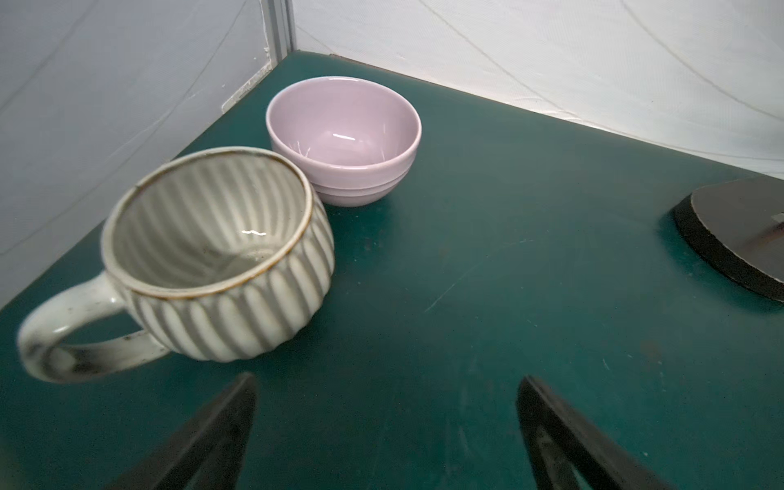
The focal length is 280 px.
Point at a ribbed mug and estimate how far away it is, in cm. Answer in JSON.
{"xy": [221, 259], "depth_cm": 17.4}
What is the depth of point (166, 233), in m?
0.144
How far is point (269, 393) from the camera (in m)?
0.148
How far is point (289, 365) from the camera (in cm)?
15.7
